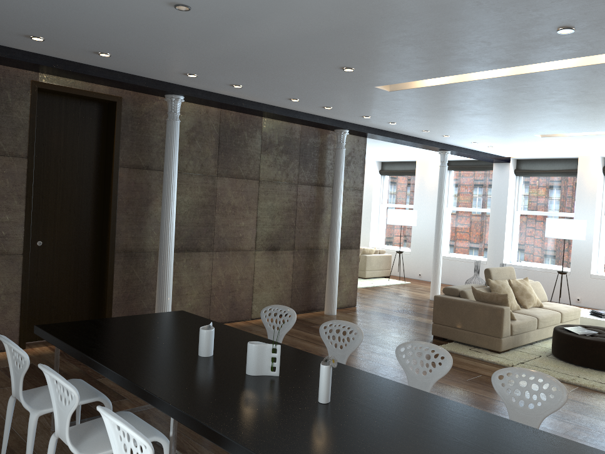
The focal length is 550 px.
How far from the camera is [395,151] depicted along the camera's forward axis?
1218 centimetres

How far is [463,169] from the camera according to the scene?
13230 millimetres

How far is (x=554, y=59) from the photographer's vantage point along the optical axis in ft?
14.7

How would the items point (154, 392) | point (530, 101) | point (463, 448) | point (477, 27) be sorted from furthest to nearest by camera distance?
point (530, 101) > point (477, 27) > point (154, 392) > point (463, 448)

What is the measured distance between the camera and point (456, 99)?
6280 millimetres

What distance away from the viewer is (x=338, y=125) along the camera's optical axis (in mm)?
8314

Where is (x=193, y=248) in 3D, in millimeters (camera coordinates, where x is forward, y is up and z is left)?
(7227, -276, 1422)

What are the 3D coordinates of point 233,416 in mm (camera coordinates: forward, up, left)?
(2491, -844, 307)

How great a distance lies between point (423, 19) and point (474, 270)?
8.94m

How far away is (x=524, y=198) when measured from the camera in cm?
1228

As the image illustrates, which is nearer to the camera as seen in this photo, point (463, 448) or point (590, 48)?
point (463, 448)

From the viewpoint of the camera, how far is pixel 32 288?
6.13 m

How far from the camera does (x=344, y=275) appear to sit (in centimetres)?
928

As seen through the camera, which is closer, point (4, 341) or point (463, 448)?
point (463, 448)

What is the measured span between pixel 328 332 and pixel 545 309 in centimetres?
508

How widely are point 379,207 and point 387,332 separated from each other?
783 cm

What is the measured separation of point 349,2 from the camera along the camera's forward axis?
138 inches

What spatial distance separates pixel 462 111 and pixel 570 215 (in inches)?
231

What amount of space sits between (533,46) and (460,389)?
3181 mm

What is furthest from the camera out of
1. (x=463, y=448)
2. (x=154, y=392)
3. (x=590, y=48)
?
(x=590, y=48)

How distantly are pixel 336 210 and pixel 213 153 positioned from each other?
2268 millimetres

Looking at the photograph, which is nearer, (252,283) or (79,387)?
(79,387)

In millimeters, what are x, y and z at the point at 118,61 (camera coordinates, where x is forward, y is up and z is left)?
(5473, 1634, 1812)
